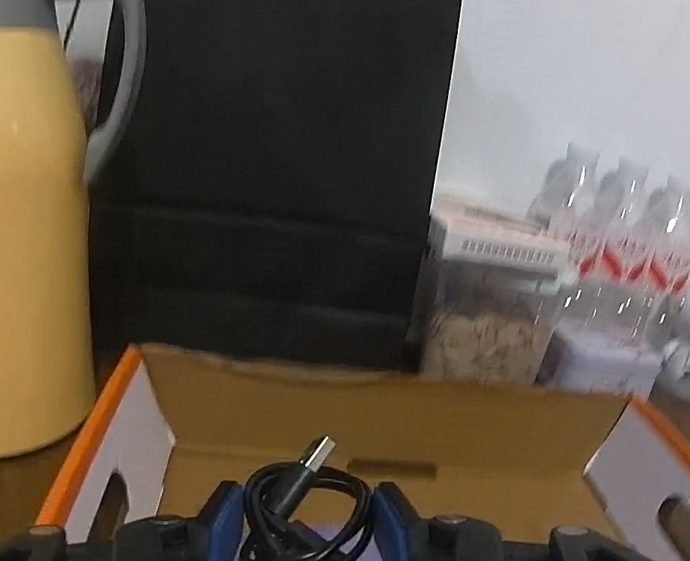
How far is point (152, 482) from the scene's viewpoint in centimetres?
27.2

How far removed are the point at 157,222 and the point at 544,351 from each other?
1.049 ft

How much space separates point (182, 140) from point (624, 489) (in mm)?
391

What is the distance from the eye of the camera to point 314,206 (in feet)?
1.329

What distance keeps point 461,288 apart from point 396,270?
0.051 metres

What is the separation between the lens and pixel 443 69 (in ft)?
1.218

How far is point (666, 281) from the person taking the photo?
509 millimetres

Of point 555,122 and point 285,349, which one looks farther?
point 555,122

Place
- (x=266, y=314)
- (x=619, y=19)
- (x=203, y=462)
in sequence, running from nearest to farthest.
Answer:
1. (x=203, y=462)
2. (x=266, y=314)
3. (x=619, y=19)

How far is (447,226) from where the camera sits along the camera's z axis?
368 mm

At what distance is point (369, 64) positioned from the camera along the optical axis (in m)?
0.375

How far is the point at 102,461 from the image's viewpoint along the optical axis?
219 mm

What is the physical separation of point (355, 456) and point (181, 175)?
9.24 inches

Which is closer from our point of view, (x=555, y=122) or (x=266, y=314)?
(x=266, y=314)

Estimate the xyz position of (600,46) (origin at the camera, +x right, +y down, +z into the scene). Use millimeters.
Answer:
(255, -241, 485)

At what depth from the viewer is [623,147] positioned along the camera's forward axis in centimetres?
51.9

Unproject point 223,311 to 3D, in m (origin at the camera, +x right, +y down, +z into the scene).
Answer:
(-0.093, 0.023, 0.422)

